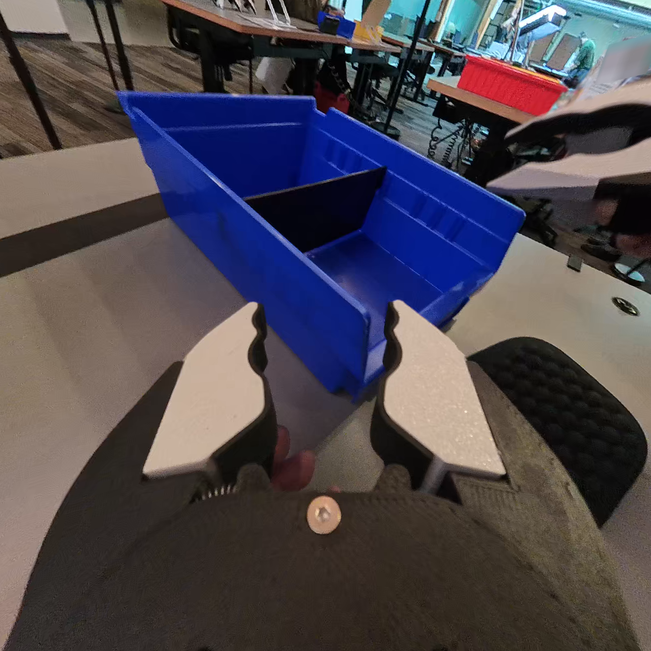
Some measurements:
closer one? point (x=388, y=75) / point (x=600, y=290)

point (x=600, y=290)

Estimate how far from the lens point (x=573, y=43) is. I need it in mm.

3485

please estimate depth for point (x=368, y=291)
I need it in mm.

282

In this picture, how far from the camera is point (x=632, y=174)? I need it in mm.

154

